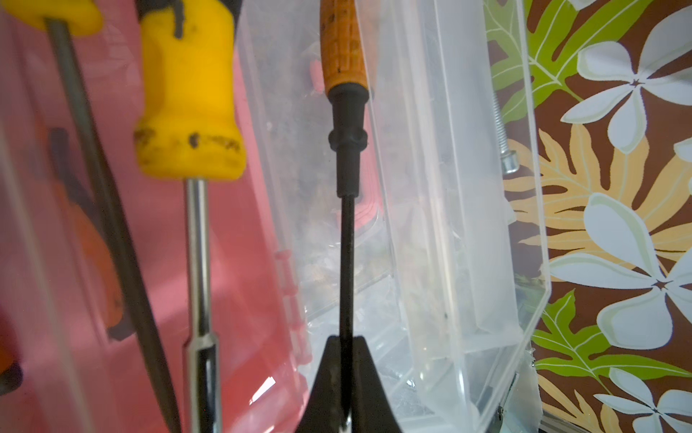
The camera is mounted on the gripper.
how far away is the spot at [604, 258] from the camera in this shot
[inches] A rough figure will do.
Around 16 in.
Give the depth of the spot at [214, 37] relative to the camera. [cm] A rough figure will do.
Around 6 cm.
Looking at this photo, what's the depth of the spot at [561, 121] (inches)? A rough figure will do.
Around 15 in.
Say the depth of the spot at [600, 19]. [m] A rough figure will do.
Around 0.32 m.
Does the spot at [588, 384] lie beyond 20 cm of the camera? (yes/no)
Yes.
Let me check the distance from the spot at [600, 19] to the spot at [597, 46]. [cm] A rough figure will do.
Around 3 cm.
